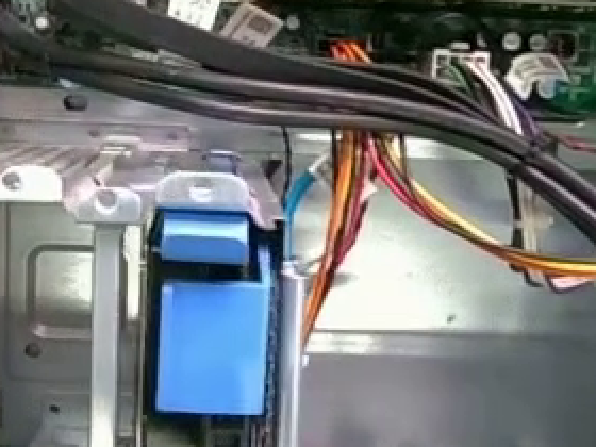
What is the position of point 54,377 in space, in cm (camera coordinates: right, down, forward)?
(-9.4, 6.0, 32.2)

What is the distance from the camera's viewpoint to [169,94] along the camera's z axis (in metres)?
0.226

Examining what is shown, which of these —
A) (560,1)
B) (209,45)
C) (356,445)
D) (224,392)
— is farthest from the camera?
(356,445)

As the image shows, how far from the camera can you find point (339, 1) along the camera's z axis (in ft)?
0.910

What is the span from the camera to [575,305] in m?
0.341

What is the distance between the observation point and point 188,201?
0.160m

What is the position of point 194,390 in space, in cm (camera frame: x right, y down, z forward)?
(-2.0, 3.3, 16.7)

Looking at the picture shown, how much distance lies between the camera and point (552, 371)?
345 millimetres

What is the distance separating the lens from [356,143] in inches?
9.81

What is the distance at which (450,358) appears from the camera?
0.339 metres

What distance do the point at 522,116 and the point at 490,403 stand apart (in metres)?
0.132

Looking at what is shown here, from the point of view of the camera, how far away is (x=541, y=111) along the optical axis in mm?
306

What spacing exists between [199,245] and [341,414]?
7.76 inches

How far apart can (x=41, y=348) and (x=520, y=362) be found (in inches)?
7.34

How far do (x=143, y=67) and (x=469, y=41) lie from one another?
0.388 ft

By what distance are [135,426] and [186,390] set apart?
0.052ft

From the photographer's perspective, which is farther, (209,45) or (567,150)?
(567,150)

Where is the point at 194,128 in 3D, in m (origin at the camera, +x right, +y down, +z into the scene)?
(-0.038, -0.035, 0.305)

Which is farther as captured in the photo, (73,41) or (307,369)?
(307,369)

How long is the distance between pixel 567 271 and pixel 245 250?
0.110m

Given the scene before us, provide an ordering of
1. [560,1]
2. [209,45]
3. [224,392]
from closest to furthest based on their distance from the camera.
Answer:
[224,392], [209,45], [560,1]

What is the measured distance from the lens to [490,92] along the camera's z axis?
26.7 centimetres
